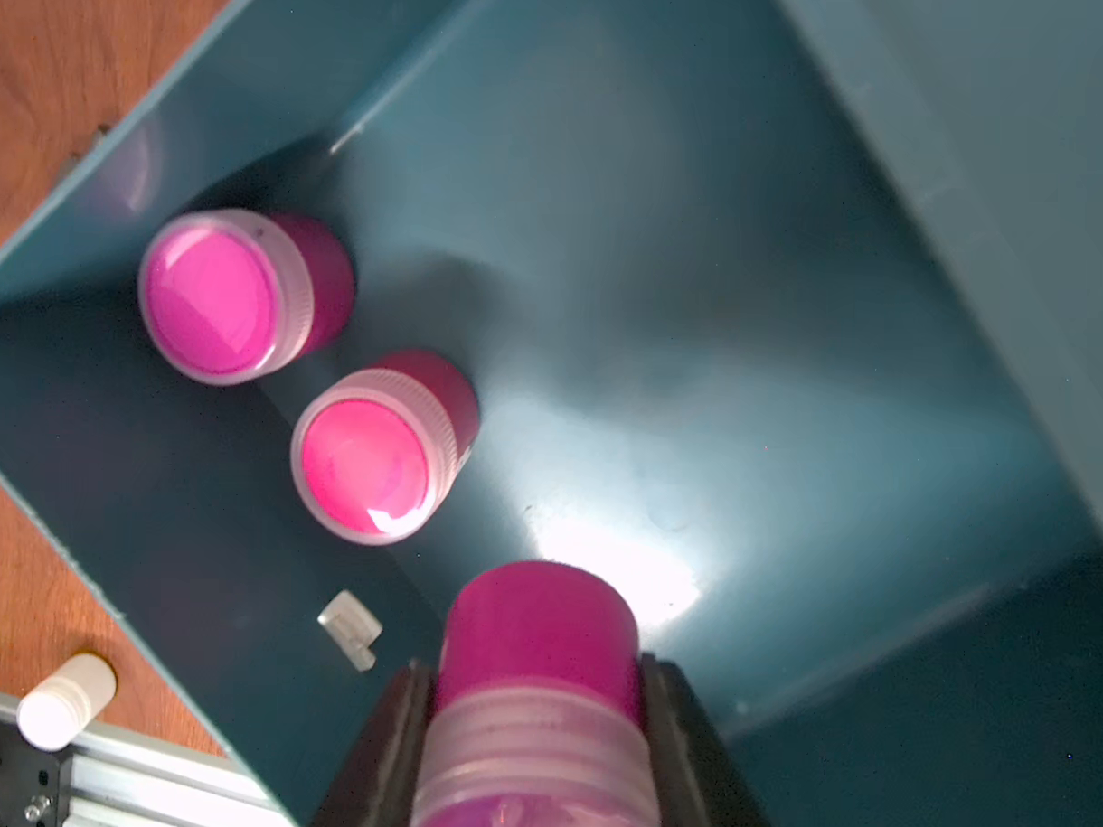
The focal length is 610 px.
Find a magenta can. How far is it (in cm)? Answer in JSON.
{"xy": [532, 818], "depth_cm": 6.8}
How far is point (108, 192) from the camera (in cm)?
14.2
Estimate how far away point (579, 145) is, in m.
0.18
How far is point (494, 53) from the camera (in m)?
0.18
